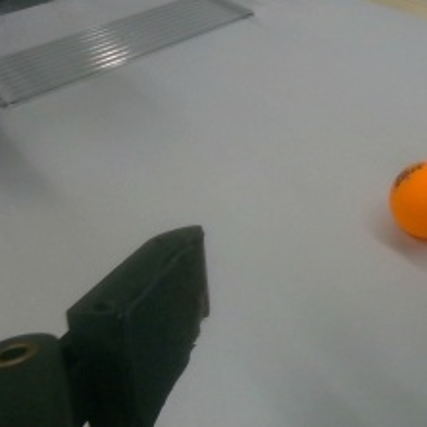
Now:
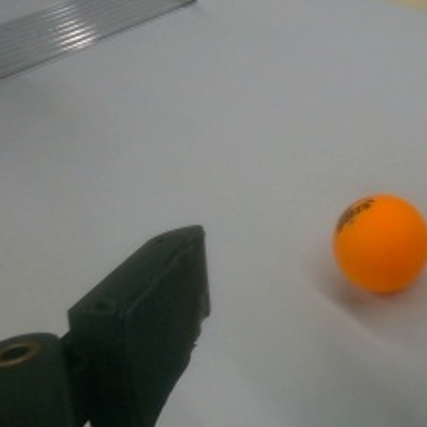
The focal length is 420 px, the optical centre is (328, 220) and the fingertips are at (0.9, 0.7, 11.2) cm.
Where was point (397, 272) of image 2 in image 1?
out of view
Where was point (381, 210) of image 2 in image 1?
out of view
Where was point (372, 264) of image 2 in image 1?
[421, 213]
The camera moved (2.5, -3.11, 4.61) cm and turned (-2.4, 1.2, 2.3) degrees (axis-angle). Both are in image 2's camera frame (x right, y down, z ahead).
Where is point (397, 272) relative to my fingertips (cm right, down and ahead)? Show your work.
Match in image 1: out of view, so can't triangulate
Depth ≈ 16.3 cm
Right of the camera = (x - centre x) · depth / focal length = (397 - 328) · 16.3 / 420 = 2.7 cm
Down from the camera = (y - centre y) · depth / focal length = (272 - 220) · 16.3 / 420 = 2.0 cm
Offset = (right, down, depth) - fingertips = (2.7, 2.0, 16.3) - (0.9, 0.7, 11.2) = (1.8, 1.3, 5.1) cm
Would the fingertips close on that exact spot? no
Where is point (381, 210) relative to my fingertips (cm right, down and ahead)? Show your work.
Match in image 1: out of view, so can't triangulate
Depth ≈ 16.4 cm
Right of the camera = (x - centre x) · depth / focal length = (381 - 328) · 16.4 / 420 = 2.1 cm
Down from the camera = (y - centre y) · depth / focal length = (210 - 220) · 16.4 / 420 = -0.4 cm
Offset = (right, down, depth) - fingertips = (2.1, -0.4, 16.4) - (0.9, 0.7, 11.2) = (1.2, -1.1, 5.2) cm
Would the fingertips close on that exact spot? no
